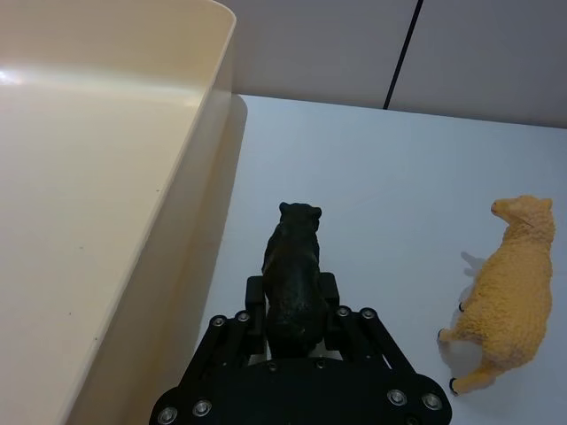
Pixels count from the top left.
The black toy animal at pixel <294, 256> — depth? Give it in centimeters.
Somewhere near 15.8 centimeters.
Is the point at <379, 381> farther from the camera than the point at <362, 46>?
Nope
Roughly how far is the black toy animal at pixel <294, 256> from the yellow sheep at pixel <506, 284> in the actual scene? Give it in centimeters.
The distance is about 9.3 centimeters.
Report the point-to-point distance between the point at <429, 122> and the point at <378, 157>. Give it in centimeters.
They're about 8.7 centimeters apart.
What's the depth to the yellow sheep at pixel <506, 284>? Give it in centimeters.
It's about 14.9 centimeters away.
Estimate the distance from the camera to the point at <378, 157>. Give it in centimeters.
About 29.9 centimeters from the camera.
